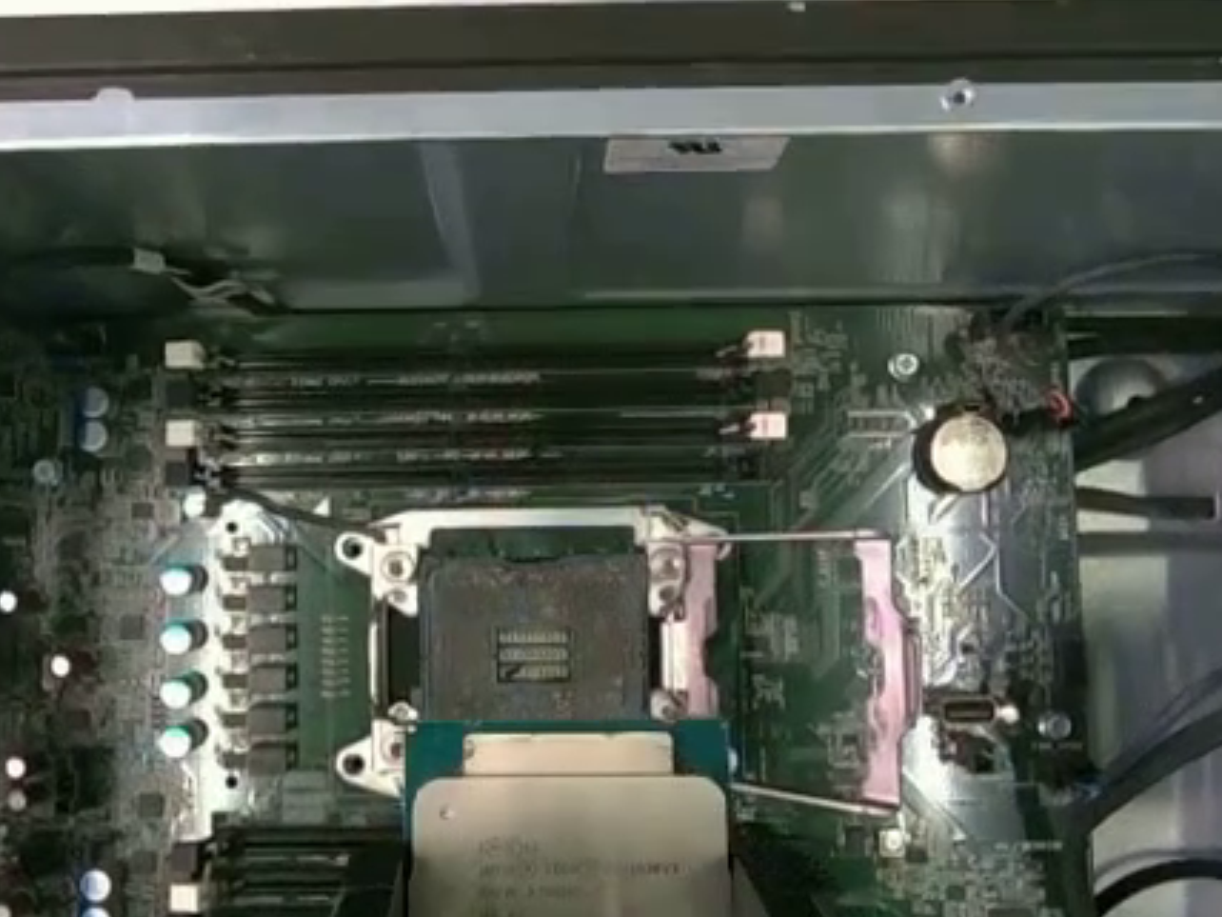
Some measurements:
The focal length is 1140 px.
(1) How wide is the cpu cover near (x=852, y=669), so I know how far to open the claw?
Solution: ~0.049 m
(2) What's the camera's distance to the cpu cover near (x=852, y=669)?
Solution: ~0.294 m
